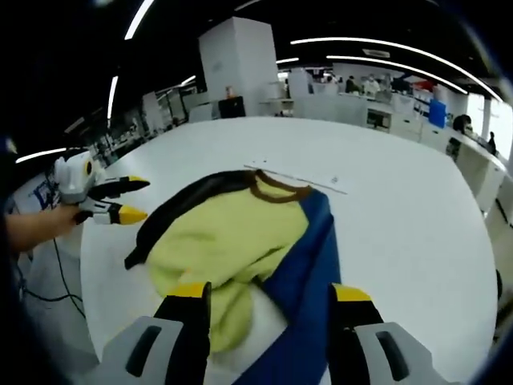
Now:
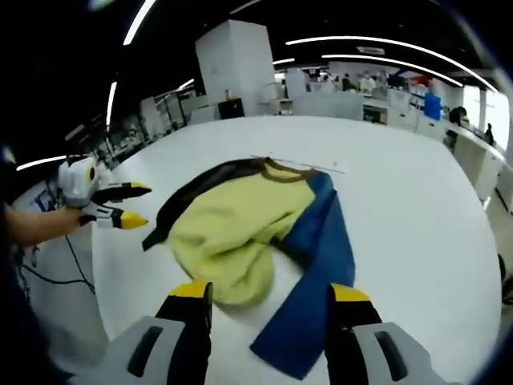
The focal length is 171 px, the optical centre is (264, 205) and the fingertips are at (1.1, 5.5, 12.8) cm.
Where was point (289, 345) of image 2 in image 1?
out of view
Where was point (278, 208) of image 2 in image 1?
[265, 237]
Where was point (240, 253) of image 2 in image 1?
[217, 295]
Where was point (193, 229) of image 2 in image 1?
[173, 257]
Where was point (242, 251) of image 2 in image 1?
[219, 293]
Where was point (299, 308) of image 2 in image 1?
[280, 361]
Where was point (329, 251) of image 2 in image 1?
[318, 295]
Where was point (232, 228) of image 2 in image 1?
[214, 259]
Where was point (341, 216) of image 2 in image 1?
[335, 251]
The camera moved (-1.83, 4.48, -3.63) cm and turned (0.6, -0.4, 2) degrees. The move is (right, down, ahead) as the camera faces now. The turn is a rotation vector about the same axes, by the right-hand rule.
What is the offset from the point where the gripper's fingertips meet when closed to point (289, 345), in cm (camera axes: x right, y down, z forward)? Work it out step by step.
Same point in image 1: out of view, so can't triangulate
Depth by eye ≈ 12.0 cm
Right of the camera ≈ 2.3 cm
Down from the camera ≈ 13.2 cm
Offset = (right, down, depth) - fingertips = (2.3, 13.2, 12.0) - (1.1, 5.5, 12.8) = (1.2, 7.7, -0.8) cm
Is that point where the fingertips would close? no
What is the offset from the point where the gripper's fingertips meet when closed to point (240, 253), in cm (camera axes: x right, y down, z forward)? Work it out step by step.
Same point in image 1: (217, 295)
Lens distortion: too large to triangulate
Depth by eye ≈ 20.6 cm
Right of the camera ≈ -3.0 cm
Down from the camera ≈ 6.0 cm
Offset = (right, down, depth) - fingertips = (-3.0, 6.0, 20.6) - (1.1, 5.5, 12.8) = (-4.1, 0.5, 7.8) cm
Is that point where the fingertips would close? no
